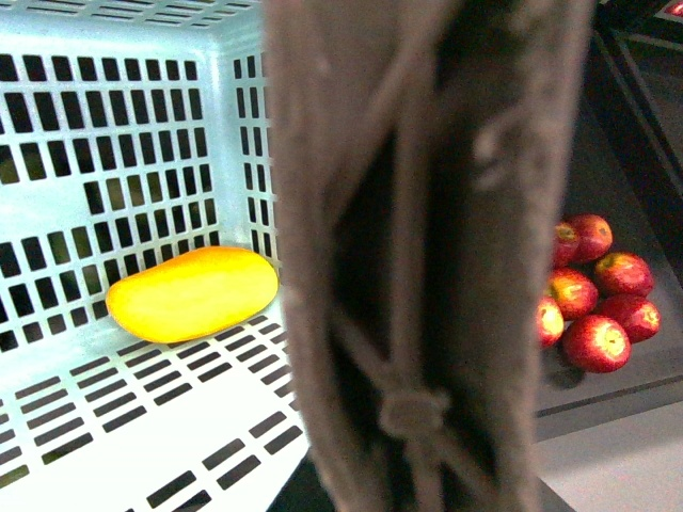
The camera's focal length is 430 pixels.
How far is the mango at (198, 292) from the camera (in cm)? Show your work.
Actual size ≈ 10.7 cm
Edge pixels: (120, 325), (269, 264)
Size in pixels = √((269 − 120)² + (325 − 264)²) = 161 px
Depth = focal length × actual size / size in pixels = 430 × 10.7 / 161 = 28.6 cm
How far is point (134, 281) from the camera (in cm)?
28.4
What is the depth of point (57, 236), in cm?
26.8
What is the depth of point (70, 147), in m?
0.253
